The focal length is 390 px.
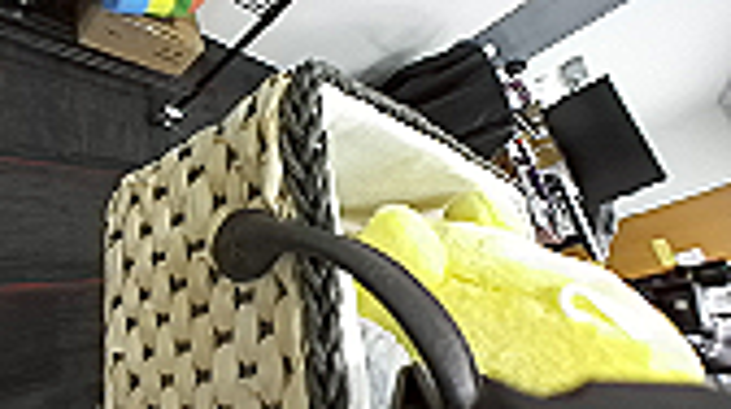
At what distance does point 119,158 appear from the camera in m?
1.189

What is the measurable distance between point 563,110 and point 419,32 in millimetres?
895

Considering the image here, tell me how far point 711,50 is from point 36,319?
3969mm

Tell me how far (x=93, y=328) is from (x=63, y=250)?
21.4cm

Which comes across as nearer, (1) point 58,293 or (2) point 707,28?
(1) point 58,293

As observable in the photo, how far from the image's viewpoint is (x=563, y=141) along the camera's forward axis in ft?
6.808

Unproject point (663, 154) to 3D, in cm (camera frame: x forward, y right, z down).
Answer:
(393.1, 307.6, -61.9)

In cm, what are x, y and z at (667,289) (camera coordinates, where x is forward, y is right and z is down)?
(44.1, 35.0, 8.4)

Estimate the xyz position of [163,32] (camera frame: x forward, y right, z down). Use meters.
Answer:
(1.041, -0.529, -0.491)

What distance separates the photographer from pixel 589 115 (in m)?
2.000

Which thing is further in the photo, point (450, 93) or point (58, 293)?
point (450, 93)

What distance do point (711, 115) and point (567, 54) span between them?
2.467 metres

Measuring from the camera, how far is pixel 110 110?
122.2 cm

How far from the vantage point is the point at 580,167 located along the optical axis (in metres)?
2.012

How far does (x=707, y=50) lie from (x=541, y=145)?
158.6 centimetres

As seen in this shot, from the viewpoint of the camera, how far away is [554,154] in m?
2.341

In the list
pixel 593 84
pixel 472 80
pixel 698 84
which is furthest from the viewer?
pixel 698 84

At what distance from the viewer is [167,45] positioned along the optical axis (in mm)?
1073

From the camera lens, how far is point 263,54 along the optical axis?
69.12 inches

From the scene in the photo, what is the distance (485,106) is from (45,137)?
56.84 inches

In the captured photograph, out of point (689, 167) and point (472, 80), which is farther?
point (689, 167)

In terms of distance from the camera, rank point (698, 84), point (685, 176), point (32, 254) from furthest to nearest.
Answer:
point (685, 176), point (698, 84), point (32, 254)

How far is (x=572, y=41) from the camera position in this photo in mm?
2253
